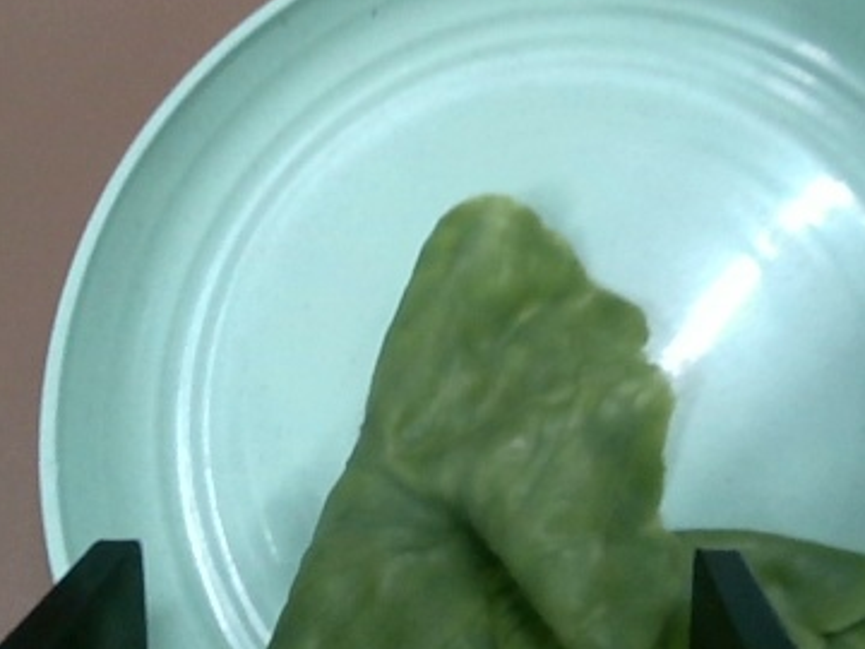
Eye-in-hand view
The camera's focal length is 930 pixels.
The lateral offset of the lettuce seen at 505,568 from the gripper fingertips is 0.6 in right.
